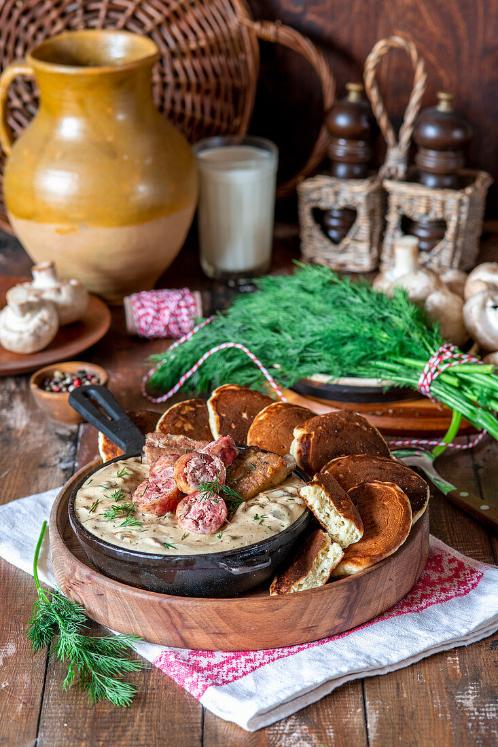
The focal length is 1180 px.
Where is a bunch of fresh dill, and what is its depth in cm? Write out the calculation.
Position in the image: (80, 647)
Opposite edges: (34, 560), (129, 703)
Size in pixels = √((129 − 34)² + (703 − 560)²) = 172 px
True size ≈ 11.7 cm
Distance from the camera = focal length × true size ÷ size in pixels = 1180 × 11.7 ÷ 172 = 80.3 cm
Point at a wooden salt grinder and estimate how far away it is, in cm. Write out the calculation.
Position in the image: (348, 151)
Opposite edges: (336, 243), (357, 83)
Size in pixels = √((357 − 336)² + (243 − 83)²) = 161 px
True size ≈ 18.6 cm
Distance from the camera = focal length × true size ÷ size in pixels = 1180 × 18.6 ÷ 161 = 136.3 cm
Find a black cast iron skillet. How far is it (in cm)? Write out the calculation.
Position in the image: (172, 566)
Opposite edges: (68, 401), (244, 591)
Size in pixels = √((244 − 68)² + (591 − 401)²) = 259 px
True size ≈ 17.1 cm
Distance from the camera = focal length × true size ÷ size in pixels = 1180 × 17.1 ÷ 259 = 77.9 cm
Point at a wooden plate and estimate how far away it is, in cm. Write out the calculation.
Position in the image: (232, 612)
Opposite edges: (61, 588), (393, 603)
Size in pixels = √((393 − 61)² + (603 − 588)²) = 332 px
True size ≈ 22.3 cm
Distance from the camera = focal length × true size ÷ size in pixels = 1180 × 22.3 ÷ 332 = 79.3 cm
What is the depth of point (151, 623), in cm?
79.2
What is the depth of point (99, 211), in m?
1.230
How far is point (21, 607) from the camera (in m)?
0.854
